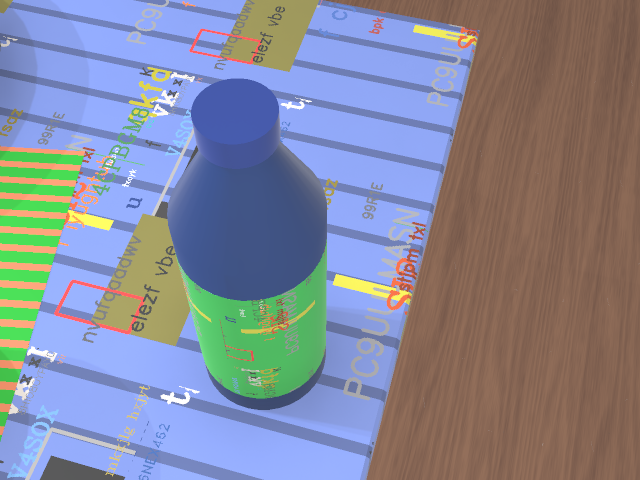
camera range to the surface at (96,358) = 44.4 centimeters
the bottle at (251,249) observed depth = 31.4 centimeters
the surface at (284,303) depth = 34.4 centimeters
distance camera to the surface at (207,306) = 34.9 centimeters
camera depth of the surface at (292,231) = 31.8 centimeters
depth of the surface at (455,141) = 164.4 centimeters
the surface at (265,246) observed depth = 31.4 centimeters
